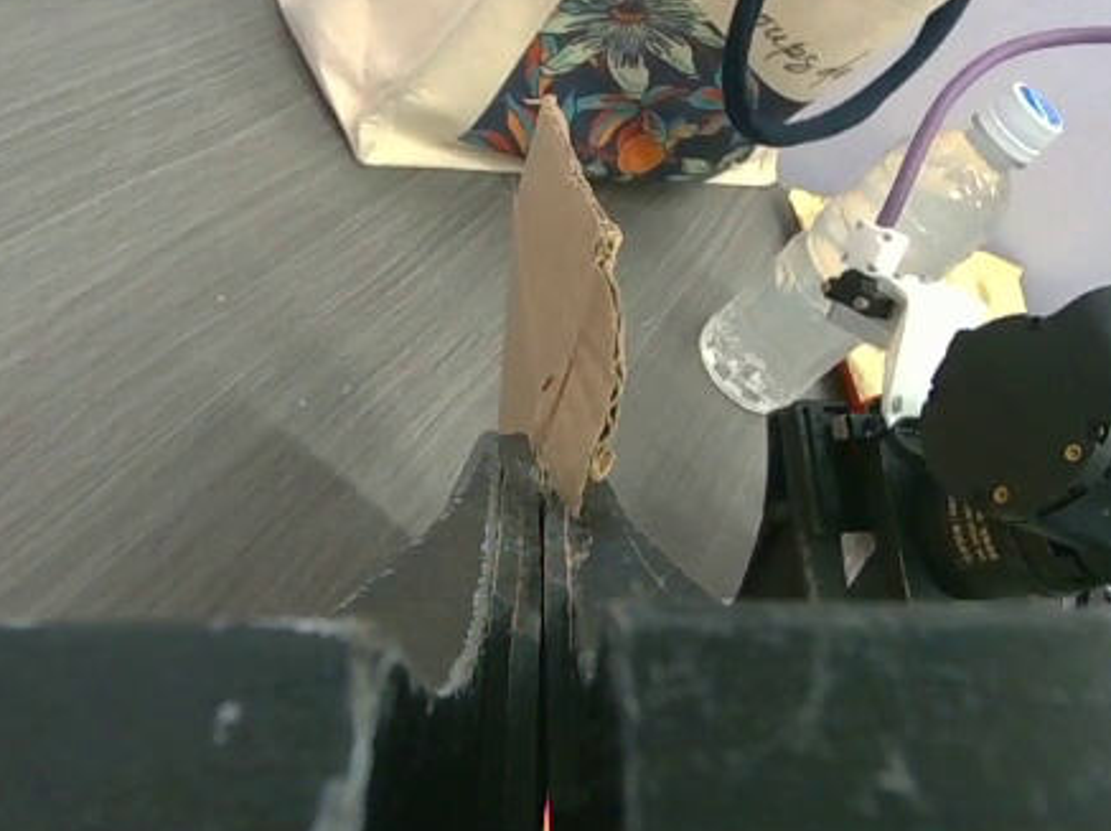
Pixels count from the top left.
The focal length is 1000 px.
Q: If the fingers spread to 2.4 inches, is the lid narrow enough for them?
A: Yes
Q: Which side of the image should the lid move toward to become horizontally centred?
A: Left
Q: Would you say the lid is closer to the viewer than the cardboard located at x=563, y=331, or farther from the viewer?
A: Farther
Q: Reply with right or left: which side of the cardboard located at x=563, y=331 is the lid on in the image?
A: Right
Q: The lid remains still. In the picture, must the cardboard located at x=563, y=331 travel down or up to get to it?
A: Up
